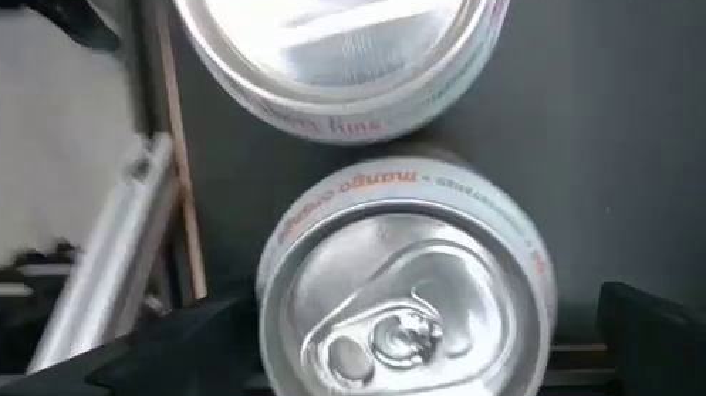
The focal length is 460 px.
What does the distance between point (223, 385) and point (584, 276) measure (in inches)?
6.69

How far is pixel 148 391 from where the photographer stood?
67 millimetres

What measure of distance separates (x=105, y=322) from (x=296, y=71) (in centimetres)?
13.2

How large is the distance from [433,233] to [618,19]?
0.15 meters

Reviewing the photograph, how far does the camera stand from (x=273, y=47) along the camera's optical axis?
82 mm

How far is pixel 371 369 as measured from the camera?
0.09m

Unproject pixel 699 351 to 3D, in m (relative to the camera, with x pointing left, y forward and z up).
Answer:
(-0.058, 0.071, -0.026)

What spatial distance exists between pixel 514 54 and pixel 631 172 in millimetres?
71

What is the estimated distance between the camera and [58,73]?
72.6 cm

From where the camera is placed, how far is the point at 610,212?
7.60 inches

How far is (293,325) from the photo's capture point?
0.09 metres

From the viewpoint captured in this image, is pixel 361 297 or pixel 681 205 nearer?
pixel 361 297

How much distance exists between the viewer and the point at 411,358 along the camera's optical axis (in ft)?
0.29

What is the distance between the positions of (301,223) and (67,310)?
4.95 inches

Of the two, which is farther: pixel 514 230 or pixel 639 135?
pixel 639 135

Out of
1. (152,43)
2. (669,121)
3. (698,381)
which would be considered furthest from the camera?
(152,43)

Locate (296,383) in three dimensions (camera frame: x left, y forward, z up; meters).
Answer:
(0.011, 0.092, -0.037)

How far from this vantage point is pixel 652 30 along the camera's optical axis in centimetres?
18.0

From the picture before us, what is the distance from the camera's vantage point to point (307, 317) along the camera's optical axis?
89mm

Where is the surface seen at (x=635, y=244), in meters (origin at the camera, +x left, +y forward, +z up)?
(-0.125, 0.194, -0.021)

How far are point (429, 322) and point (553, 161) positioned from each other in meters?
0.13

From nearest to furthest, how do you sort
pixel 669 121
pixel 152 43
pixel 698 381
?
pixel 698 381 → pixel 669 121 → pixel 152 43

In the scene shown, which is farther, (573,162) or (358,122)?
(573,162)
